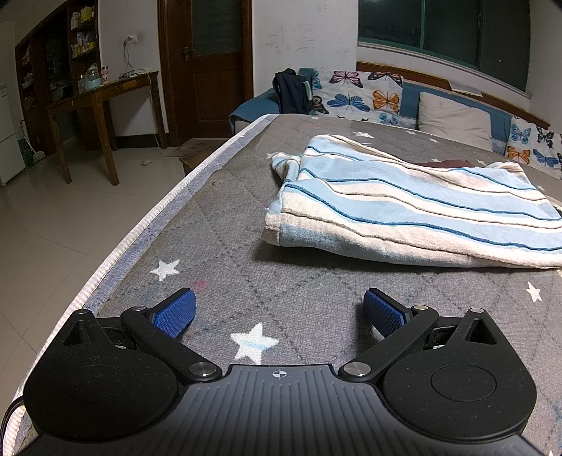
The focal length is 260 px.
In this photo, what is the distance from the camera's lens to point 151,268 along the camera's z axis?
17.9 centimetres

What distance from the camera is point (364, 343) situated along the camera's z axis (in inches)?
5.19

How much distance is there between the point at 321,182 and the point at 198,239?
0.109 metres

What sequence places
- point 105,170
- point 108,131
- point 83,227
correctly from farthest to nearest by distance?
point 108,131, point 105,170, point 83,227

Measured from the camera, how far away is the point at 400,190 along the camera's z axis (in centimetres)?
22.0

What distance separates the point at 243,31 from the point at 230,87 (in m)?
0.588

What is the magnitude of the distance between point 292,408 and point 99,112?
203.2 centimetres

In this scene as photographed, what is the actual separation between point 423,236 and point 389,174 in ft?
0.306

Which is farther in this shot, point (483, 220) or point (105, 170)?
point (105, 170)

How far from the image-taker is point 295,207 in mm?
169

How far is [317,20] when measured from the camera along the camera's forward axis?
1427mm

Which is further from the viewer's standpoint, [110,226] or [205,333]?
[110,226]

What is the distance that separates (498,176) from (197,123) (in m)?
2.570

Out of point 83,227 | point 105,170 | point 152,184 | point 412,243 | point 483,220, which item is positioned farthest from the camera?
point 105,170

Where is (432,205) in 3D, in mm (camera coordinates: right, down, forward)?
(143, -23, 215)

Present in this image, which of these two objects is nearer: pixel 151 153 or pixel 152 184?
pixel 152 184

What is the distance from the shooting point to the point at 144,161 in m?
2.073

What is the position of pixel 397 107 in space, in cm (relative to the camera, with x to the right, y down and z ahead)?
(76.7, -79.9, 145.3)

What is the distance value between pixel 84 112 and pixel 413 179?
3292mm

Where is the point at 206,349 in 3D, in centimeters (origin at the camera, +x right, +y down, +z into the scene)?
(-4.0, 6.5, 13.1)

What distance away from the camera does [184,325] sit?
13.0 cm

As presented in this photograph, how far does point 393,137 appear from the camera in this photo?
1.420 feet

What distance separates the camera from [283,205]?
0.169 metres
